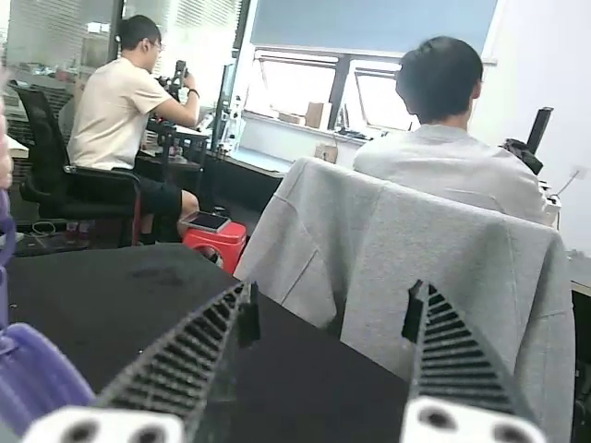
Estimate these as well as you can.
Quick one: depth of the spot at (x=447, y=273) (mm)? 623 millimeters
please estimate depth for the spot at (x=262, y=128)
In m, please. 3.424 meters
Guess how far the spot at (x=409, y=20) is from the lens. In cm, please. 252.8 centimeters
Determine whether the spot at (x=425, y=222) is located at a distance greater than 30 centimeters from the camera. yes
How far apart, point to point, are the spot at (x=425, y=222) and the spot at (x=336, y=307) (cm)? 22.4 centimeters
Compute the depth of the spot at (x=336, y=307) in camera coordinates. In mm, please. 745 millimeters
